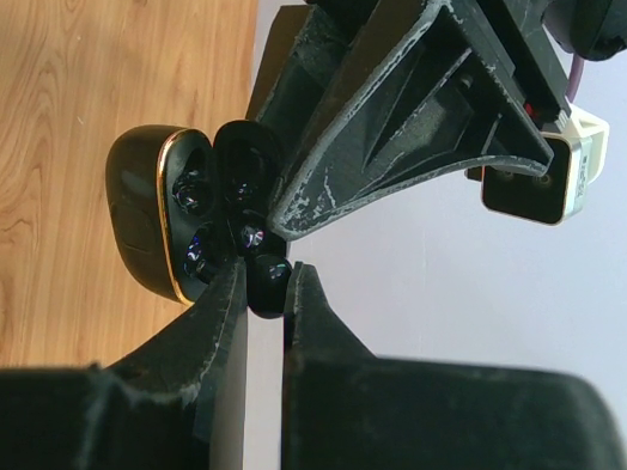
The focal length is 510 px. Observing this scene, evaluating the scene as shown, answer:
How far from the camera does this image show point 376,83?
0.142m

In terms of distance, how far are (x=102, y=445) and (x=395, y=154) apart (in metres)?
0.143

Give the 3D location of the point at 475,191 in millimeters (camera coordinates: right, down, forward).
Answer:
(182, -49, 588)

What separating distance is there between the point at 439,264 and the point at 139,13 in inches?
16.02

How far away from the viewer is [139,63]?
45.7cm

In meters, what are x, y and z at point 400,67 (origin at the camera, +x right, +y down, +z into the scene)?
(0.026, -0.051, 0.155)

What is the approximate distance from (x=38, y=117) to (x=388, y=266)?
400mm

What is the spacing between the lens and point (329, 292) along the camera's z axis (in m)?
0.625

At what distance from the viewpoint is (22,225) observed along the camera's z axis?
1.124 feet

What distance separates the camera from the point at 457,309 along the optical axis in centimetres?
57.9

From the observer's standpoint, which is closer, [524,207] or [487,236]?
[524,207]

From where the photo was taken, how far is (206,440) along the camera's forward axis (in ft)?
0.192

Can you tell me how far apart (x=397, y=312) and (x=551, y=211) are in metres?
0.373

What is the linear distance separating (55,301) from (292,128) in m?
0.288

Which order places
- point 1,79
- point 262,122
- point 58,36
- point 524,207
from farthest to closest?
point 58,36
point 1,79
point 524,207
point 262,122

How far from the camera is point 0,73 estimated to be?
0.320m

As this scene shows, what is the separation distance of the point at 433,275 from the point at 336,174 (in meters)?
0.461

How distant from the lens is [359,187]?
161 millimetres

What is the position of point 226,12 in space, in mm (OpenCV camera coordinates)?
(-107, -274, 615)

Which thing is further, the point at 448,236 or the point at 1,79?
the point at 448,236

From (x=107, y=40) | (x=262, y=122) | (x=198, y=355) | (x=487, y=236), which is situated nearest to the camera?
(x=198, y=355)

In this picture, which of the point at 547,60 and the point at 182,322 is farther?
the point at 547,60

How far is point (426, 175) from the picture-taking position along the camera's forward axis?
0.173 m
